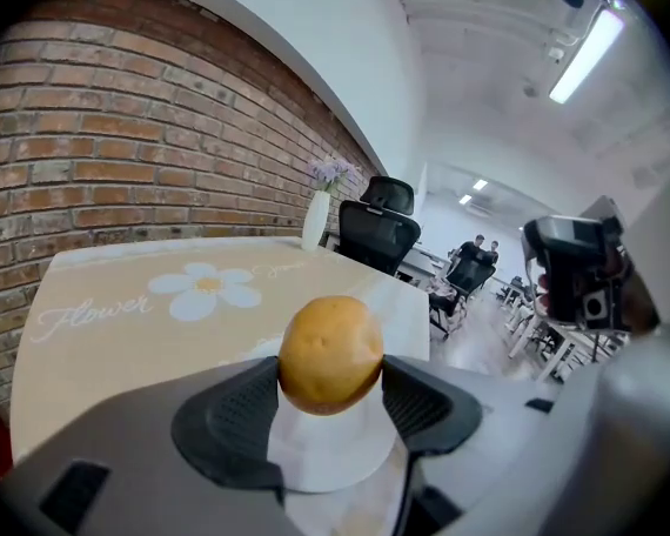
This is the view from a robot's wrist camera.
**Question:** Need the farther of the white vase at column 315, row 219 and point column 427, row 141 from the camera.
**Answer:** point column 427, row 141

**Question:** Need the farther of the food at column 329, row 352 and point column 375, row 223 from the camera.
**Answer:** point column 375, row 223

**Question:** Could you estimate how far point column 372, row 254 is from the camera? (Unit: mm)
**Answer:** 1124

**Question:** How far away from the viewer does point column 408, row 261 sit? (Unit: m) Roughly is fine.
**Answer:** 1.14

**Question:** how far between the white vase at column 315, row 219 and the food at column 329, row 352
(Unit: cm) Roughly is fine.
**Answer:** 56

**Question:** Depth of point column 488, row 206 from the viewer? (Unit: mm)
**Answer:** 4558

